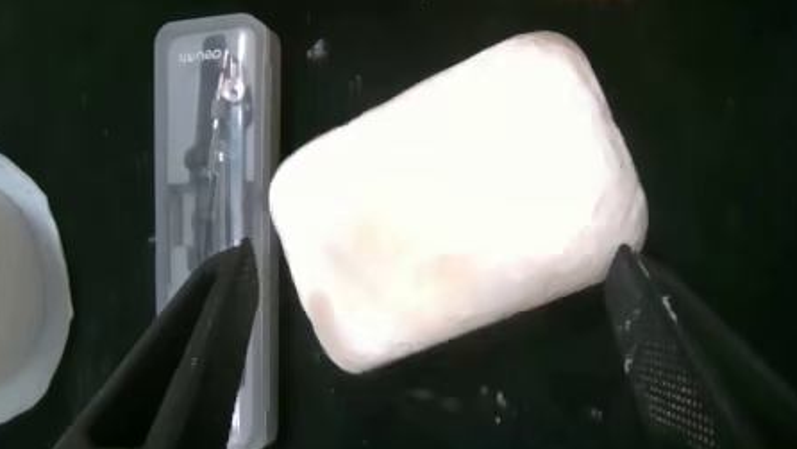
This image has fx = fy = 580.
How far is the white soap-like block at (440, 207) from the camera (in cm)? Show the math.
Physical size ≈ 8.1 cm
Edge pixels: (292, 270), (618, 133)
Size in pixels = √((618 − 292)² + (270 − 133)²) = 354 px
Depth = focal length × physical size ÷ size in pixels = 580 × 8.1 ÷ 354 = 13.3 cm
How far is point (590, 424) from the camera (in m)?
0.146
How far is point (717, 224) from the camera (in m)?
0.134
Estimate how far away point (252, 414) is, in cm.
16.9
